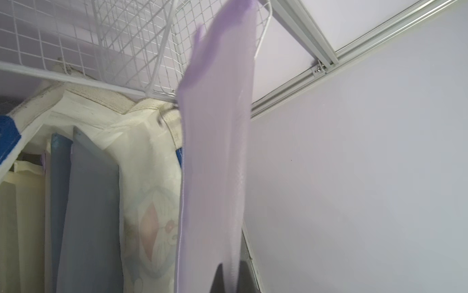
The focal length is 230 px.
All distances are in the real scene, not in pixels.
Pixel column 366, row 85 to pixel column 402, row 109, how far?
Looks like 9.4 centimeters.
Is the separation between pixel column 316, row 272 and the camera under 40 centimeters?
No.
How far does pixel column 349, row 3 sit from pixel column 27, row 287?
I get 59.6 centimeters.
Quick one: depth of pixel column 137, row 209?
I'd say 35.0 centimeters.
